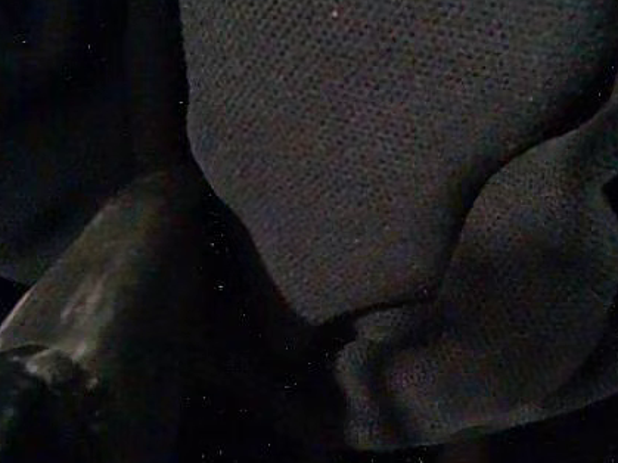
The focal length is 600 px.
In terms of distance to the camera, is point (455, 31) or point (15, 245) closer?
point (455, 31)

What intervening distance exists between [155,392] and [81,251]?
1.8 cm

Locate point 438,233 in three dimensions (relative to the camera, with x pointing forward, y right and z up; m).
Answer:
(0.082, 0.018, 0.000)

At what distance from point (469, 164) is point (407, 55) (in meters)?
0.017

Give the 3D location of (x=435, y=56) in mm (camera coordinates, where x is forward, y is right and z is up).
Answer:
(66, 15, 20)

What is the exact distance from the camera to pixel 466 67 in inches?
2.63

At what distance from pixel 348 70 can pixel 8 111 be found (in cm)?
5.1

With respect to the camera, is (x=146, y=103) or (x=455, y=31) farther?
(x=146, y=103)

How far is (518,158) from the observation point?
7.5 cm

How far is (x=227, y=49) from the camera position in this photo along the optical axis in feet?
0.235

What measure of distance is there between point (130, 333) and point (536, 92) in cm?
5.3

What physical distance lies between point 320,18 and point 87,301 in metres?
0.039

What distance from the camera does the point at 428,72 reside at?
0.067 meters

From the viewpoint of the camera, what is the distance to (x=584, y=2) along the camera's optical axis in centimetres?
6.3

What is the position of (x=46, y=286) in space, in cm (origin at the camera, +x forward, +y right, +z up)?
(6.5, -2.8, -0.6)

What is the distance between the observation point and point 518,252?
77 millimetres

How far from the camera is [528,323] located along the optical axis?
0.270 ft

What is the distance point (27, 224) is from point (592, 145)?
0.081 meters

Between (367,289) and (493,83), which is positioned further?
(367,289)

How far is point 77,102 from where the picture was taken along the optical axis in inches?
3.46

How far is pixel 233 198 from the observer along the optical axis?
84 millimetres
